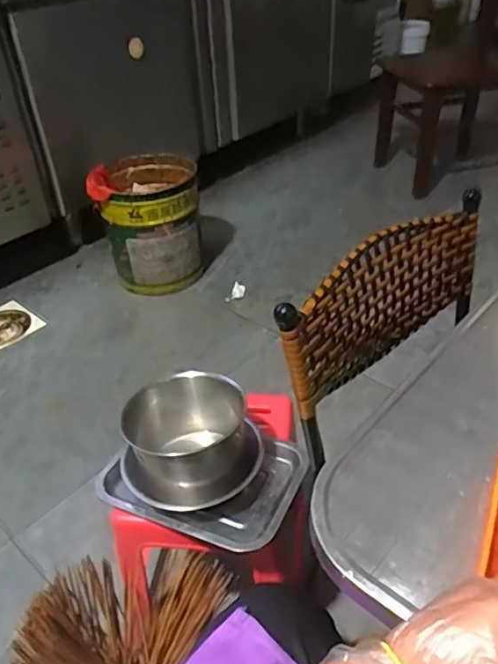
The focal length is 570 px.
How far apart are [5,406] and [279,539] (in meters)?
0.980

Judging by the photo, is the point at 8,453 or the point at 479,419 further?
the point at 8,453

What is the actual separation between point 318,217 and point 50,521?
1.360 metres

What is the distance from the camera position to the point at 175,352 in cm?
149.0

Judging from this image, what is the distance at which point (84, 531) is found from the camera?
1.104m

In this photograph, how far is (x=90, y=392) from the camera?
136.3 centimetres

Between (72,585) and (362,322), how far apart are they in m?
0.464

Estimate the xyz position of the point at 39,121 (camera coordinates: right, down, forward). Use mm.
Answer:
(-573, -572, 1560)

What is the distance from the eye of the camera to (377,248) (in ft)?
2.283

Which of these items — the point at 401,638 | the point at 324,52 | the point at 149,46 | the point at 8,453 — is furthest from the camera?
the point at 324,52

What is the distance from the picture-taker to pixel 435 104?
1.862 metres

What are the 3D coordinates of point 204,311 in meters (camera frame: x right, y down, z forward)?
(-0.126, -0.058, 1.610)

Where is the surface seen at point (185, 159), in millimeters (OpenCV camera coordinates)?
(-184, -495, 1653)

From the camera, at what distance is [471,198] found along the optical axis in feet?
2.469

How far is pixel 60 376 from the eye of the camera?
140.3cm

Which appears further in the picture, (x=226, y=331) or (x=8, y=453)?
(x=226, y=331)

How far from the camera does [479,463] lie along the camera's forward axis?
459mm

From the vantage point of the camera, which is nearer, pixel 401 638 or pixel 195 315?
pixel 401 638

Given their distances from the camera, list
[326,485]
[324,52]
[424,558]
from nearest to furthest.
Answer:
[424,558], [326,485], [324,52]

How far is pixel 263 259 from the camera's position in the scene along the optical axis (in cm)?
186.8

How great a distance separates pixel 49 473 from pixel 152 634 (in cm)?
59.7

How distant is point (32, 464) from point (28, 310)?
1.987 ft

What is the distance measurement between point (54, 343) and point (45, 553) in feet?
2.058
